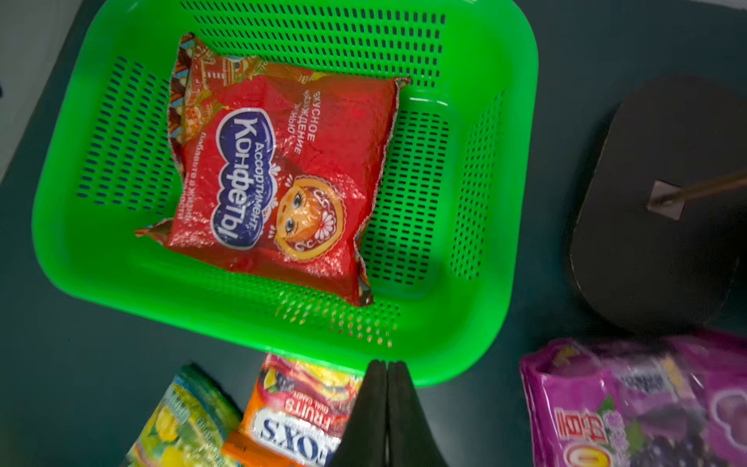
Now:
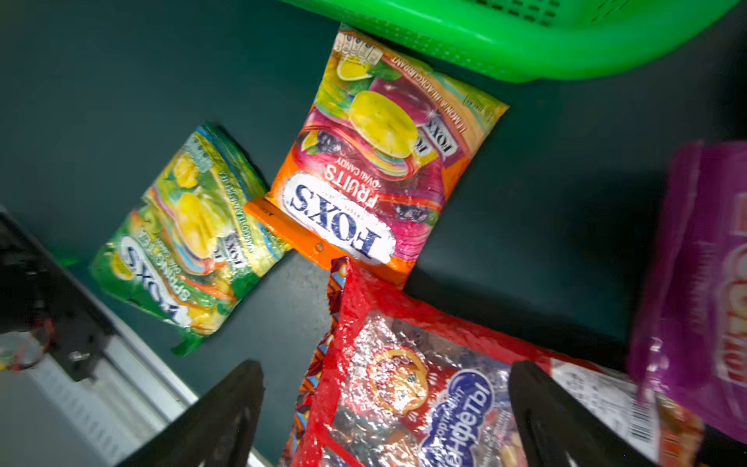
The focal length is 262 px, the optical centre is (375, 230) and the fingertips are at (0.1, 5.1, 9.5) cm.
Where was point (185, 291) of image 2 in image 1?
out of view
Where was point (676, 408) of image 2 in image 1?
out of view
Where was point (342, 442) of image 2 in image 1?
out of view
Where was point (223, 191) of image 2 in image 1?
[201, 439]
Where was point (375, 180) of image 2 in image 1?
[325, 406]
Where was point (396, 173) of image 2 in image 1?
[340, 398]
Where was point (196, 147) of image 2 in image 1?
[174, 399]
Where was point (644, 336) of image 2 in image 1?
out of view
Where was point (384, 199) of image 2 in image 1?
[335, 420]
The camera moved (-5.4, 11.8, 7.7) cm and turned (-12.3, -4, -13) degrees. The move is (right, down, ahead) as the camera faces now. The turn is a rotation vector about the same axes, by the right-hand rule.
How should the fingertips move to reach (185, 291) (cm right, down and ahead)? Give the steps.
Same point in image 1: out of view, so can't triangulate
Depth ~ 23.1 cm
Right of the camera ~ -16.8 cm
Down from the camera ~ 5.0 cm
From the fingertips = (right, down, depth) - fingertips = (-16.8, 5.0, 23.1) - (0.1, 5.1, 9.5) = (-16.9, -0.1, 13.6) cm
Is that point where the fingertips would close? no
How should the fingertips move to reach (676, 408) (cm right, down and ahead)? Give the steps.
Same point in image 1: out of view, so can't triangulate
Depth ~ 15.1 cm
Right of the camera ~ 17.4 cm
Down from the camera ~ 9.6 cm
From the fingertips = (right, down, depth) - fingertips = (17.4, 9.6, 15.1) - (0.1, 5.1, 9.5) = (17.3, 4.5, 5.6) cm
Is that point where the fingertips would close? no
